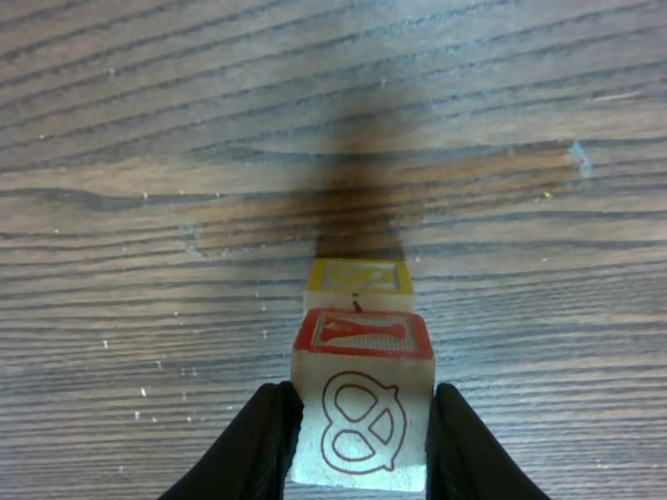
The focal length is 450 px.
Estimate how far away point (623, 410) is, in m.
0.16
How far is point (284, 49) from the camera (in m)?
0.13
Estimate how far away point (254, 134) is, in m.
0.14
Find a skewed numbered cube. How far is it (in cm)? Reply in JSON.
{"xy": [348, 282], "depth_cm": 13.0}
